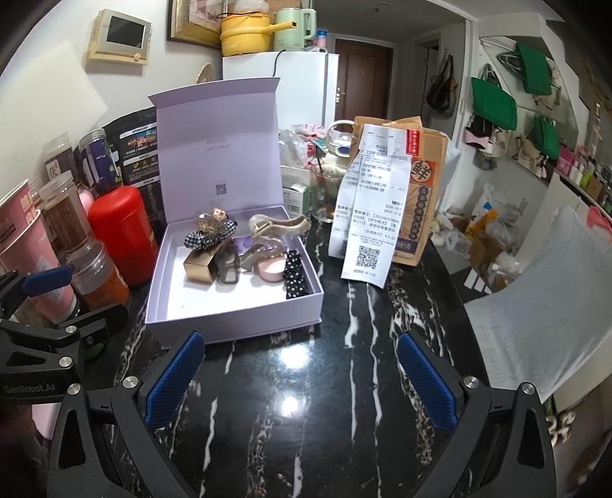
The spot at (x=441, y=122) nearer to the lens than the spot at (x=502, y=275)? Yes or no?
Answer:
no
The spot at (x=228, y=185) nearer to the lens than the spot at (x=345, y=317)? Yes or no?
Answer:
no
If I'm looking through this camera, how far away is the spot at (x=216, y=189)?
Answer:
approximately 0.38 meters
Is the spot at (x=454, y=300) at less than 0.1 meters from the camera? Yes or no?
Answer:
no
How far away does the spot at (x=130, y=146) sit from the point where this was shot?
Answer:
approximately 0.30 meters
